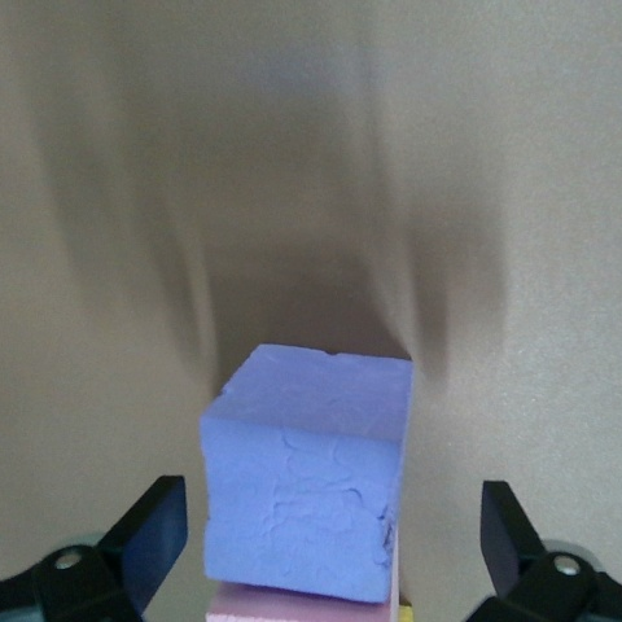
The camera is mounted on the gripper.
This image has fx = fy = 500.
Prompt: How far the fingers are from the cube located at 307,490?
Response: Roughly 0.026 metres.

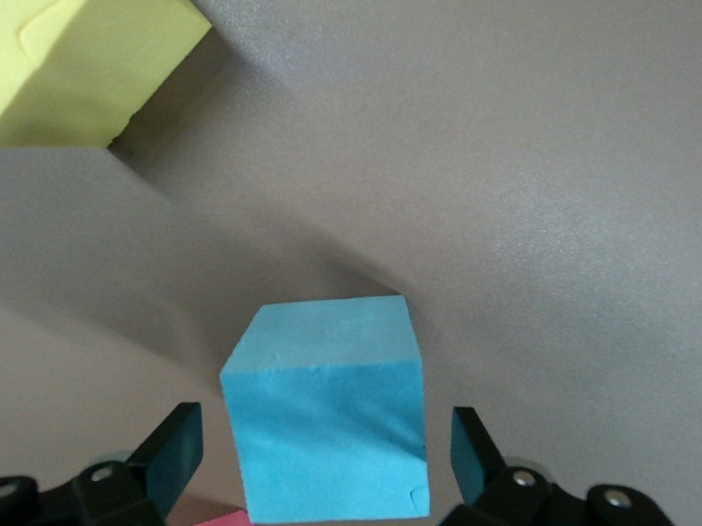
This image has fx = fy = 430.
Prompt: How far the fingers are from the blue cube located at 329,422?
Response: Roughly 0.036 metres.

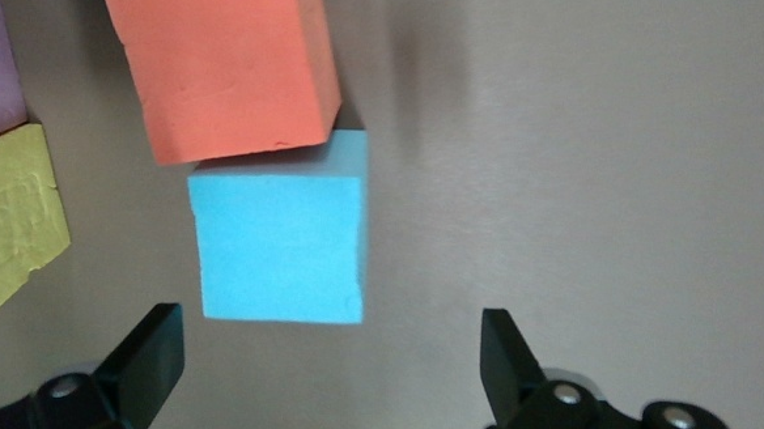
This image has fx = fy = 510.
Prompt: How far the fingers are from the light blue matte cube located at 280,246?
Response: Roughly 0.034 metres.

